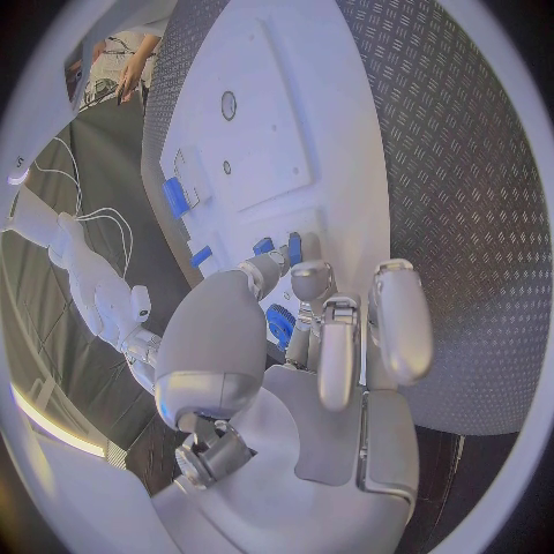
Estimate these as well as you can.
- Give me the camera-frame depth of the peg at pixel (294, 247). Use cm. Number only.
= 12.7
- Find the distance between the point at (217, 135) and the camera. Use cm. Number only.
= 12.6
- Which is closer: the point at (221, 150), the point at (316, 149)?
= point at (316, 149)
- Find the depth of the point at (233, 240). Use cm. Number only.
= 20.9
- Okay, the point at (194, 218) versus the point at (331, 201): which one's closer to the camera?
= point at (331, 201)
